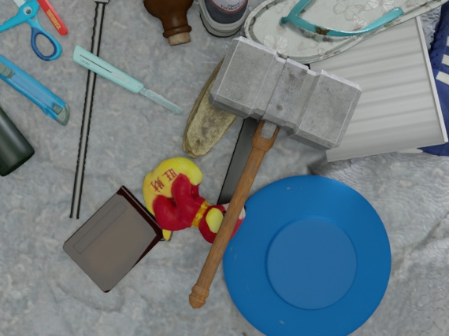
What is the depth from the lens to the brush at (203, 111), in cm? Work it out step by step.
Opposite edges: (226, 59), (182, 140)
Physical size across the line of sight ≈ 12.2 cm
Apparent size = √((226 − 182)² + (140 − 59)²) = 92 px
Focal length ≈ 720 px
Depth = focal length × physical size / apparent size = 720 × 12.2 / 92 = 95.5 cm
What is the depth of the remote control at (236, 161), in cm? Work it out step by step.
Opposite edges: (251, 118), (224, 203)
Physical size across the line of sight ≈ 12.0 cm
Apparent size = √((251 − 224)² + (203 − 118)²) = 89 px
Depth = focal length × physical size / apparent size = 720 × 12.0 / 89 = 97.1 cm
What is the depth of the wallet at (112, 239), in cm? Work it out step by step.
Opposite edges: (81, 270), (145, 207)
Physical size across the line of sight ≈ 11.9 cm
Apparent size = √((145 − 81)² + (270 − 207)²) = 90 px
Depth = focal length × physical size / apparent size = 720 × 11.9 / 90 = 95.2 cm
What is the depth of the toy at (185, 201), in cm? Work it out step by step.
Opposite edges: (169, 158), (169, 240)
Physical size across the line of sight ≈ 10.7 cm
Apparent size = 240 − 158 = 82 px
Depth = focal length × physical size / apparent size = 720 × 10.7 / 82 = 94.0 cm
